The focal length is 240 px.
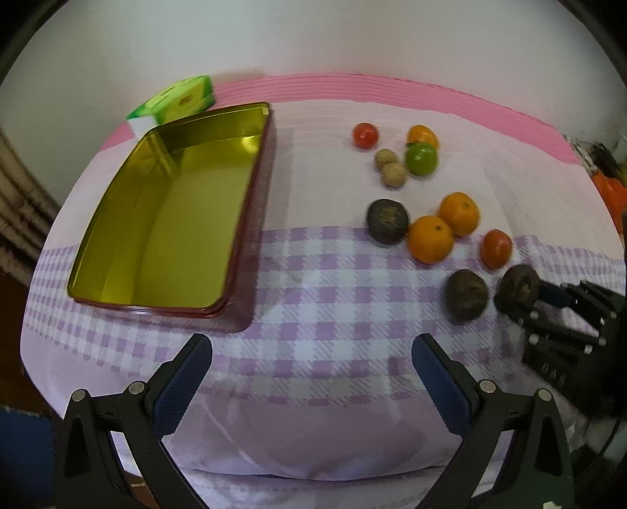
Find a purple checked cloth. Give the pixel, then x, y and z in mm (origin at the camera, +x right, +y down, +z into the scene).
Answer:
(325, 305), at (10, 28, 169)

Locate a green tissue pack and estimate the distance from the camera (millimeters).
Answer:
[176,100], 263 millimeters

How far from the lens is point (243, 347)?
6.23 inches

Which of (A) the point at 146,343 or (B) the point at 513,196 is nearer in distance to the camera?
(A) the point at 146,343

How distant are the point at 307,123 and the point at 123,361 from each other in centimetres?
33.8

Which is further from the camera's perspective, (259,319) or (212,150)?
(212,150)

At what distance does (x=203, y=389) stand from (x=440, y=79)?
0.634 metres

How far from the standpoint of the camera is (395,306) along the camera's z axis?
0.166 meters

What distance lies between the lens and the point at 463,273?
0.476 ft

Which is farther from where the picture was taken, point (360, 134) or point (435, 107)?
point (435, 107)

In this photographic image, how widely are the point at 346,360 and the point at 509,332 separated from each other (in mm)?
144

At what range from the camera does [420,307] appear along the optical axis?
0.165 meters

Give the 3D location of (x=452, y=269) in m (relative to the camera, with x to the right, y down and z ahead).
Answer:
(0.117, 0.003, 0.177)

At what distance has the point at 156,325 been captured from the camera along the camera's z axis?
167 millimetres

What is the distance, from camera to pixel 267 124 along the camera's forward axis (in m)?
0.202

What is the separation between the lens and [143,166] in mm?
235

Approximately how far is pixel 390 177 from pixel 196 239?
18.6 cm

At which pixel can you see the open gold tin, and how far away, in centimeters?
(169, 219), 21.4 centimeters

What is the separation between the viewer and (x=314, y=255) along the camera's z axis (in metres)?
0.187

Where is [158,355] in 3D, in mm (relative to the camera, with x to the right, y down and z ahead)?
(-122, 71, 155)
